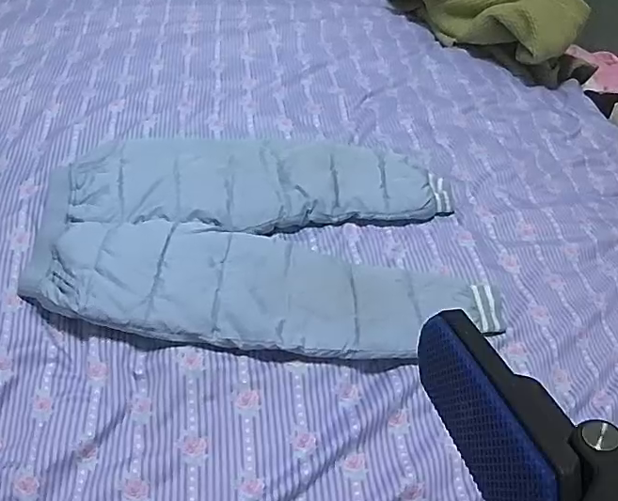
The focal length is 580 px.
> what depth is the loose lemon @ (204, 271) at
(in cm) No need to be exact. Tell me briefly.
I can't spot any loose lemon.
> Judging from the image, how far is pixel (419, 180) from the bed @ (187, 461) in cm? No need to be exact. Tell me briefly.
~46 centimeters
